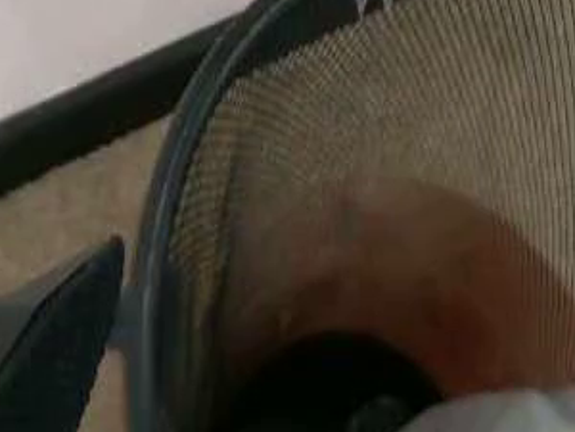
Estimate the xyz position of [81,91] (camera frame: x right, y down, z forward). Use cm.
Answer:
(-13.6, -6.1, 42.1)

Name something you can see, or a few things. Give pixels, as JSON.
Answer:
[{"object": "black mesh trash bin", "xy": [286, 181]}]

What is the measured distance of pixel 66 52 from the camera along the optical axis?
395 mm

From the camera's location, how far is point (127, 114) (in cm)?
45.5

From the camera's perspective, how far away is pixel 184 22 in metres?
0.434

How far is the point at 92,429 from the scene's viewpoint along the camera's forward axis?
400 millimetres

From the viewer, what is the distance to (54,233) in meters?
0.438

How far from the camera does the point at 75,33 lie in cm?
38.9

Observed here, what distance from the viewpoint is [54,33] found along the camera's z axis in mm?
380

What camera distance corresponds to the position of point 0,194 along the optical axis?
1.435 ft
